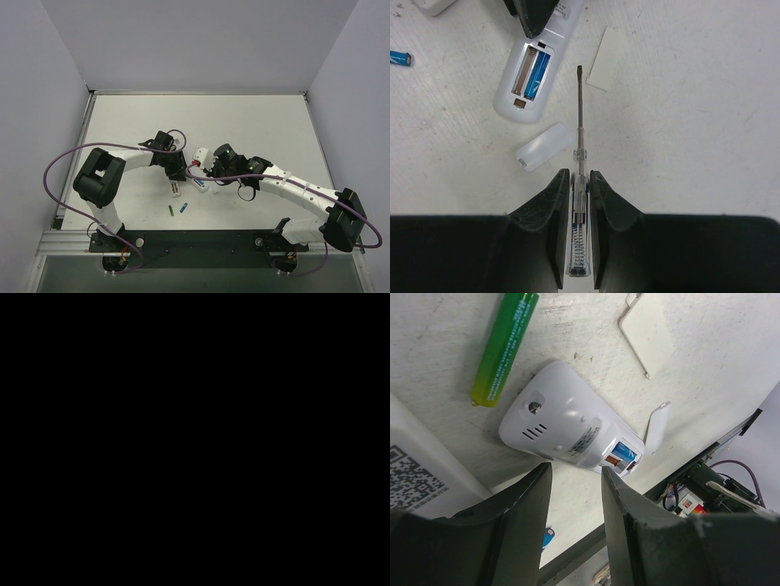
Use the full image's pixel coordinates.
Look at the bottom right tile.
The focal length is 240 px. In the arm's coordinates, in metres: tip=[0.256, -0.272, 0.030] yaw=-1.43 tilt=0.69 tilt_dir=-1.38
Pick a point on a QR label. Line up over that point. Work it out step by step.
QR label: pixel (411, 473)
Going straight down, the gripper lands at: (575, 469)
Gap right in the image ≈ -0.065 m
Gap up in the image ≈ 0.062 m
Image right, in the arm's axes = (cos(yaw), sin(yaw)) = (cos(-1.43), sin(-1.43)) = (0.140, -0.990)
Image up, in the arm's axes = (-sin(yaw), cos(yaw)) = (0.990, 0.140)
Move = gap right * image right + gap up * image up = -0.065 * (0.140, -0.990) + 0.062 * (0.990, 0.140) = (0.052, 0.073) m
New position = tip + move = (0.256, -0.272) + (0.052, 0.073) = (0.308, -0.199) m
Distance to move = sqrt(0.052^2 + 0.073^2) = 0.090 m
Lined up before the move (within 0.02 m)? 0.090 >= 0.02, so no
